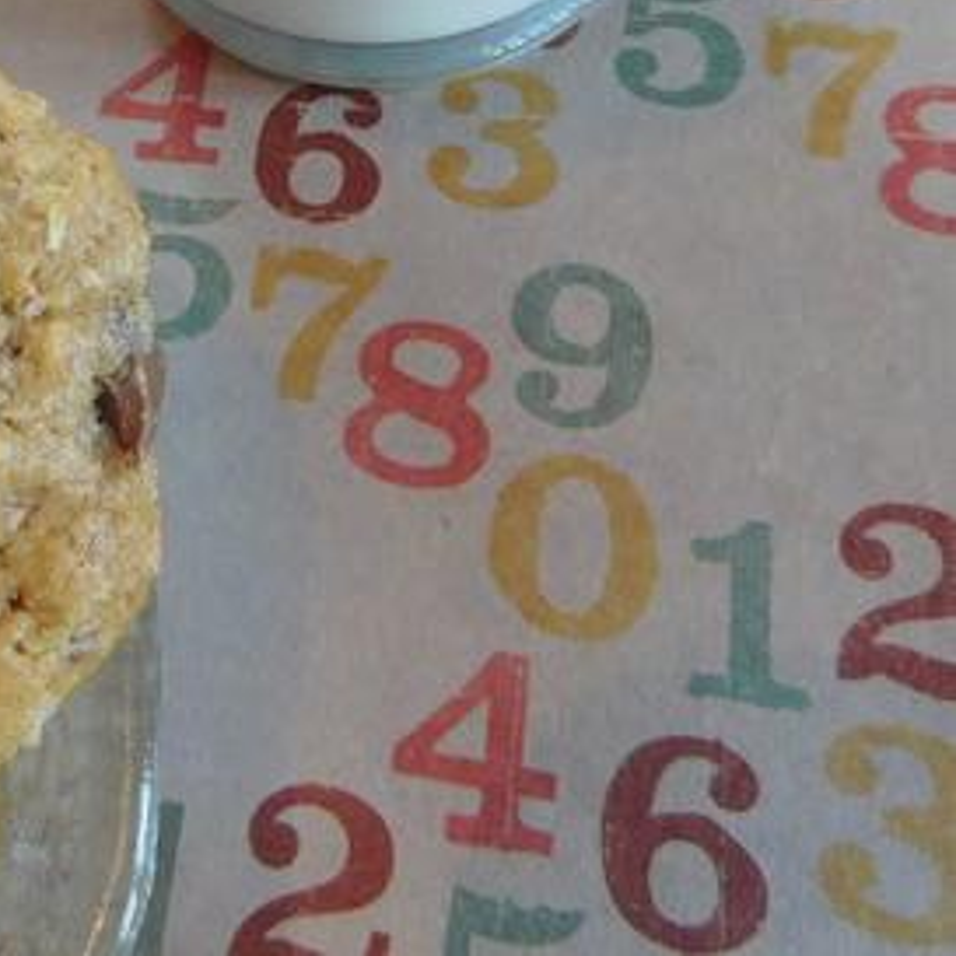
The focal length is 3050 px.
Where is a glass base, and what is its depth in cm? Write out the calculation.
Location: (397, 54)
Edge pixels: (180, 19), (590, 8)
Span in the image = √((590 - 180)² + (19 - 8)²) = 410 px
Real span ≈ 4.5 cm
Distance = focal length · real span / span in the image = 3050 · 4.5 / 410 = 33.5 cm
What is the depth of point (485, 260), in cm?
32.2
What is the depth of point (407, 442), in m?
0.311
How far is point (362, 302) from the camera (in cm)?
32.2
